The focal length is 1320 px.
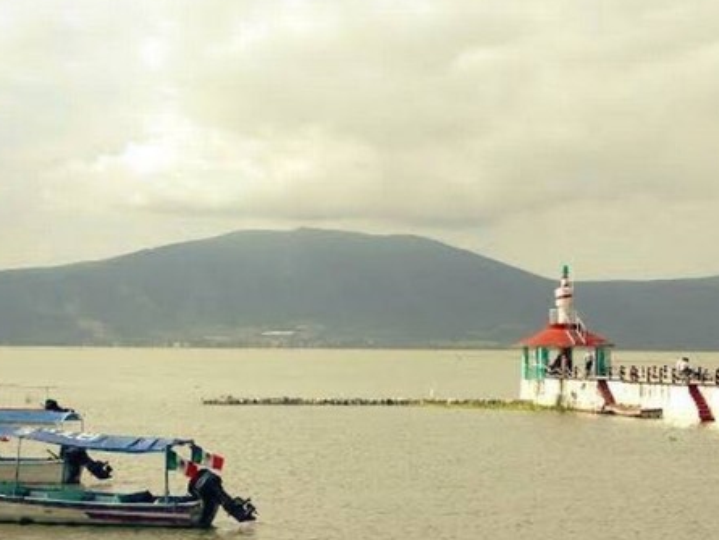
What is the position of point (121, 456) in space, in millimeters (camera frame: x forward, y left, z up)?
(72258, 12931, -10192)

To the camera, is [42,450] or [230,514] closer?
[230,514]

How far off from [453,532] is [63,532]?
1294 cm

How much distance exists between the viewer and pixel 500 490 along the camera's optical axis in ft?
182

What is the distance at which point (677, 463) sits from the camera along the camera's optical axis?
6433 centimetres

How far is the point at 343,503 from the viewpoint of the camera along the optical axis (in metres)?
51.6

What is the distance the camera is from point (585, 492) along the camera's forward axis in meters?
54.0

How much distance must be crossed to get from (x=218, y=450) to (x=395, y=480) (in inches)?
820

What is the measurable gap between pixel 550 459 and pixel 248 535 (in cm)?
2877

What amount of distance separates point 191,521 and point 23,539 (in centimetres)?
539

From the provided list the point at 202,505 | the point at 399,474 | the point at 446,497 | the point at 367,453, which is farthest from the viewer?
the point at 367,453

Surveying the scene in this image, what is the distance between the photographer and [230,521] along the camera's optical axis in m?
46.3

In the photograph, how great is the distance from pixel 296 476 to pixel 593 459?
16174 mm

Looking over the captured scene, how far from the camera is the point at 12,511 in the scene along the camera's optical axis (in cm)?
4554

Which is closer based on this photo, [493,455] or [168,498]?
[168,498]

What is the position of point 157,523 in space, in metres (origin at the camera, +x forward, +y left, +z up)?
(44.31, 6.76, -8.48)

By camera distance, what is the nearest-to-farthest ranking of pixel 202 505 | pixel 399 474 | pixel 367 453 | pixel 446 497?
pixel 202 505 → pixel 446 497 → pixel 399 474 → pixel 367 453

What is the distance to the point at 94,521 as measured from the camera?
1759 inches

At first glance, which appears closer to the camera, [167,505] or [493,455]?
[167,505]

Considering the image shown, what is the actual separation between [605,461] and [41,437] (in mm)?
30547

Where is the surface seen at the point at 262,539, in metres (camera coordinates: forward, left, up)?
(42.74, 3.14, -8.74)

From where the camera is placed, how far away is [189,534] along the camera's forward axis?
43.7 metres

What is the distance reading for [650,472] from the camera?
6058 cm
